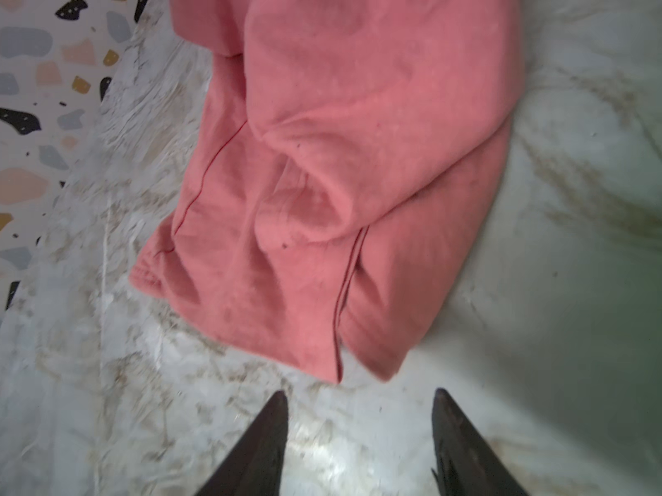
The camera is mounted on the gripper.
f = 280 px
1. you're the gripper. is the cloth near (309, 249) less than 8 in from your fingertips? Write 1 for yes and 0 for no.
1
